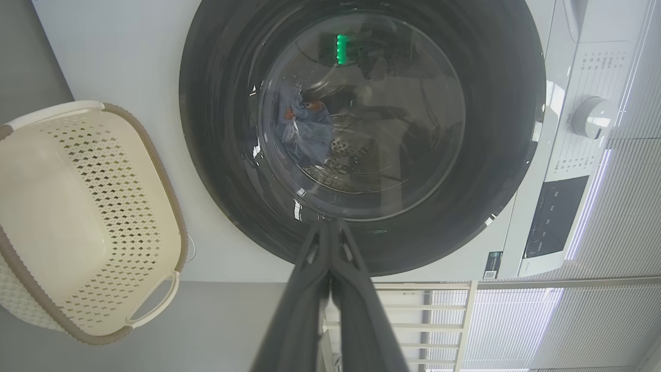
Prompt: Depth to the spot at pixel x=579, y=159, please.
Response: 39.9 centimeters

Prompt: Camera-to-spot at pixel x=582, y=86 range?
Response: 35.4 centimeters

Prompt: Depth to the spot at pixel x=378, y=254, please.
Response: 45.9 centimeters

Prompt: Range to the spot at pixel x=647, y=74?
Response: 46.2 centimeters

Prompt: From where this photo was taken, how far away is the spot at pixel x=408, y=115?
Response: 40.4 centimeters

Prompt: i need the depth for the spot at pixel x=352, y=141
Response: 44.0 centimeters

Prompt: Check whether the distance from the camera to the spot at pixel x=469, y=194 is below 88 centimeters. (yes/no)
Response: yes

